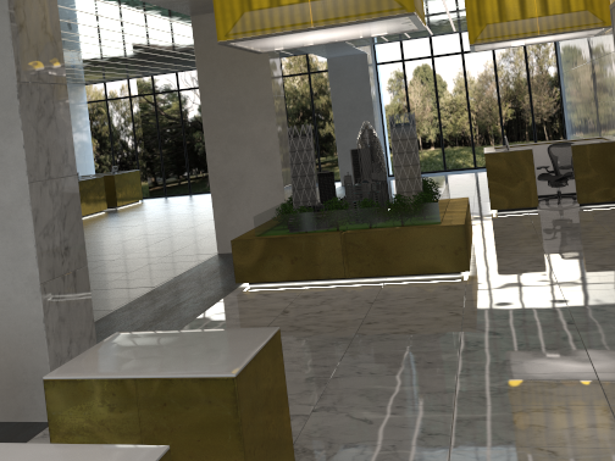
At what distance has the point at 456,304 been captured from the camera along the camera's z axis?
15322mm

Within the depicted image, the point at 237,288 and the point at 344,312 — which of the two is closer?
the point at 344,312

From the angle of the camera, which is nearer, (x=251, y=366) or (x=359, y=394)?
(x=251, y=366)

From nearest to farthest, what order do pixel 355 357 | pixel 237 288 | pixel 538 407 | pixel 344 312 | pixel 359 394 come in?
pixel 538 407, pixel 359 394, pixel 355 357, pixel 344 312, pixel 237 288

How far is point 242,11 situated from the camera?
17.3 meters

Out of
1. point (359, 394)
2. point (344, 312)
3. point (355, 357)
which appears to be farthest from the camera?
point (344, 312)

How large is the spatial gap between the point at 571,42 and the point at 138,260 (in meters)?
21.6

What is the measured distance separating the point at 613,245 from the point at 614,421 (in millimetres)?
11102

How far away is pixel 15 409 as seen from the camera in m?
10.1

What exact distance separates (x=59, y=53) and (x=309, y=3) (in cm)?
694

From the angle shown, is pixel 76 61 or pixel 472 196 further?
pixel 76 61

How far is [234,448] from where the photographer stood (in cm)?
661

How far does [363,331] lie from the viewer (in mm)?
13813

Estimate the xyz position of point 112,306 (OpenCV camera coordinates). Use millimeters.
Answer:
(-3147, 1287, 17183)

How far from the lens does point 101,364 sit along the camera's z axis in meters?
7.07

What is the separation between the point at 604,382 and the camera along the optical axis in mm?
10728

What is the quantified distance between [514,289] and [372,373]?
523cm

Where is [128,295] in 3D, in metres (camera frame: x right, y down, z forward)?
(-3.07, 1.17, 18.32)

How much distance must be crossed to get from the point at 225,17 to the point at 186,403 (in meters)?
11.7

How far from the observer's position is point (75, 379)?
6.72 meters

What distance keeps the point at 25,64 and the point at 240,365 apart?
4657 mm

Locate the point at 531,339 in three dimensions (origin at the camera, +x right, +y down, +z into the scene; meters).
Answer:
(2.33, 1.18, 12.77)

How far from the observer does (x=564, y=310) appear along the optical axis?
1440 centimetres
